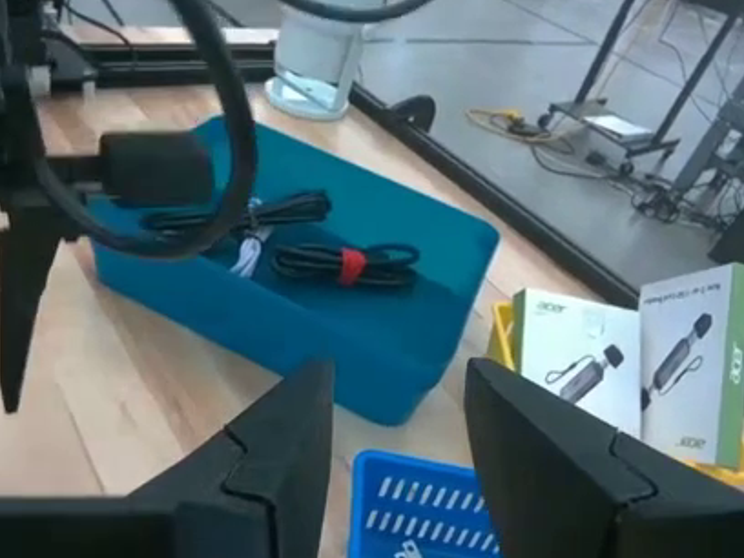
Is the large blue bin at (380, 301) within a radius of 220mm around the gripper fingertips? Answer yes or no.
No.
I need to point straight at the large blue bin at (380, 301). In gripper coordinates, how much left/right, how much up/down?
16mm right and 124mm down.
